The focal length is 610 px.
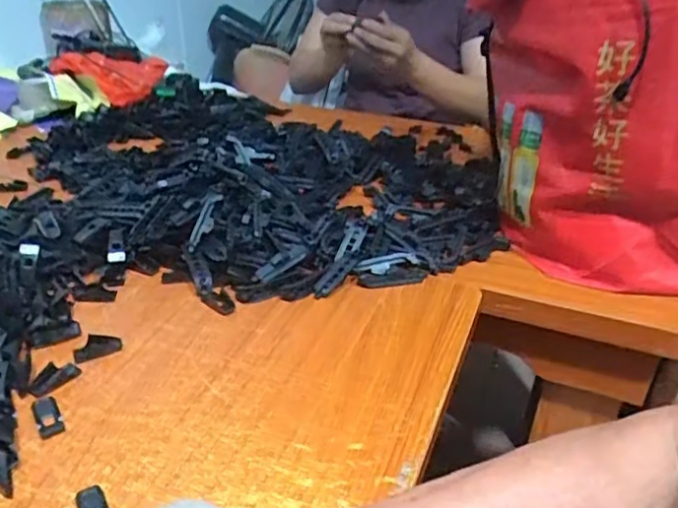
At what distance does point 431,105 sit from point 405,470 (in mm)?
877

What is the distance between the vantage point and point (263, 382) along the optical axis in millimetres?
515

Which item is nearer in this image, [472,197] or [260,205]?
[260,205]

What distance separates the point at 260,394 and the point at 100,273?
0.814 ft

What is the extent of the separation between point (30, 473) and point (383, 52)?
2.911ft

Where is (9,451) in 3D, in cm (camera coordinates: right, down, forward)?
(-23.9, 14.3, 43.4)

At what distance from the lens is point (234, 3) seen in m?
1.748

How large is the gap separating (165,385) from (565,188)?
437 mm

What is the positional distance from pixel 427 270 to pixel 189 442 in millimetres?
320

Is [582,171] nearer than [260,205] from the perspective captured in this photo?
Yes

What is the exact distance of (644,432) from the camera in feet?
1.134

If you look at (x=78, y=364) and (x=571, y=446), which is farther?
(x=78, y=364)

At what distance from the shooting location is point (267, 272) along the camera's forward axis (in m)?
0.621

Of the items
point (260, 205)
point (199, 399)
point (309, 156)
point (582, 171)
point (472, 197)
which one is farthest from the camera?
point (309, 156)

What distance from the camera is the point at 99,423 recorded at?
1.542ft

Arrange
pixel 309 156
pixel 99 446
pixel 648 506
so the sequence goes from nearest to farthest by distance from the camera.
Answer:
pixel 648 506 < pixel 99 446 < pixel 309 156

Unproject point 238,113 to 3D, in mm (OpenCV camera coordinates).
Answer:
(-173, -243, 1053)

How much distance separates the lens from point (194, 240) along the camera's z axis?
641 millimetres

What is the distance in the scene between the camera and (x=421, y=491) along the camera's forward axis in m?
0.342

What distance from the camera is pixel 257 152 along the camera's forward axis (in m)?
0.811

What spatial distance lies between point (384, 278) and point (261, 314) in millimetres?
140

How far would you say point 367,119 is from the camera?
3.745ft

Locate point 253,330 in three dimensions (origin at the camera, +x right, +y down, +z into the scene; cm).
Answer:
(-8.0, 7.1, 57.1)
